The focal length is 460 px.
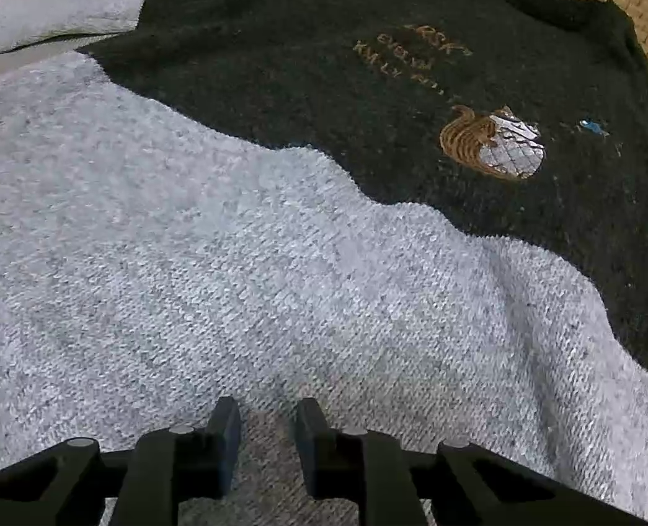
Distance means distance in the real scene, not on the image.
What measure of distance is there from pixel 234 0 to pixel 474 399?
32.4cm

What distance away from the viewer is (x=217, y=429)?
0.322ft

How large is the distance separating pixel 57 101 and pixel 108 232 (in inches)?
4.91

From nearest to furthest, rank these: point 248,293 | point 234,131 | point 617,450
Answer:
point 617,450, point 248,293, point 234,131

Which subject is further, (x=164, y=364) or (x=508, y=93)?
(x=508, y=93)

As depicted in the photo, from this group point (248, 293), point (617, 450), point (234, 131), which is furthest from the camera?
point (234, 131)

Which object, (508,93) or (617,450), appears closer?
(617,450)

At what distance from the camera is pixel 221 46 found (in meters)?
0.28

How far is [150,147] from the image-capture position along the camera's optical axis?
21.7 cm

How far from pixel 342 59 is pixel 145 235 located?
18.0 centimetres

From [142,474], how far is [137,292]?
0.11 metres

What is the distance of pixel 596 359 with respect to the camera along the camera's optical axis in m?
0.14

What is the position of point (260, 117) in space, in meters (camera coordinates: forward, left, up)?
(0.238, 0.033, 0.079)

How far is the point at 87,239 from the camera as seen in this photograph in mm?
178

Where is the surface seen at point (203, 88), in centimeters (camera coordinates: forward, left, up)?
(25.1, 6.9, 10.4)

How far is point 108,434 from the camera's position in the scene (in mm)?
132

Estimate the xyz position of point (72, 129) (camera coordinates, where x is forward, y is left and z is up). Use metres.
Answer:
(0.221, 0.137, 0.078)

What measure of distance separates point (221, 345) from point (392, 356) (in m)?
0.06

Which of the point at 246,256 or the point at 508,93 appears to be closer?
the point at 246,256

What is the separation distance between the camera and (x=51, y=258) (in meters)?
0.17

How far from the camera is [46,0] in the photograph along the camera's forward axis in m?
0.36

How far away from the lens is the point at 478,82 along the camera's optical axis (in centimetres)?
27.8

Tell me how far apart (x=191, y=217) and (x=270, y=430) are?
98 millimetres
